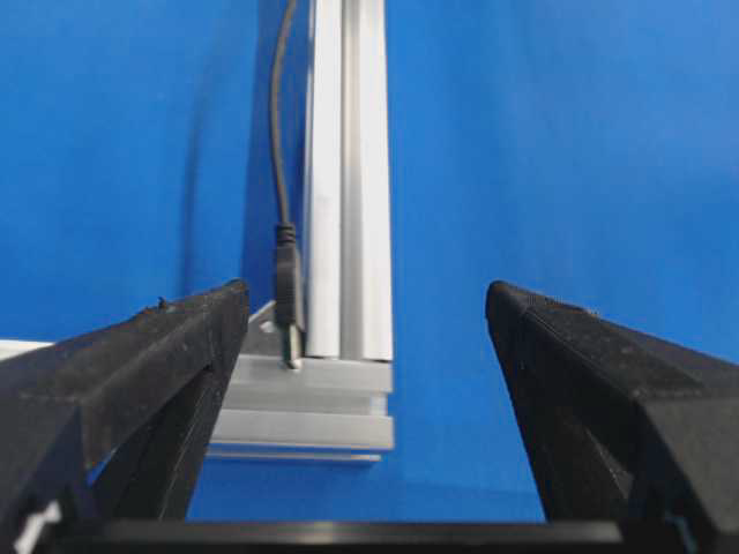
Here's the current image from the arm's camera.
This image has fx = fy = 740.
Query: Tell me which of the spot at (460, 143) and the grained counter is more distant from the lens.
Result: No grained counter visible.
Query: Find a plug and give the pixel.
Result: (288, 289)
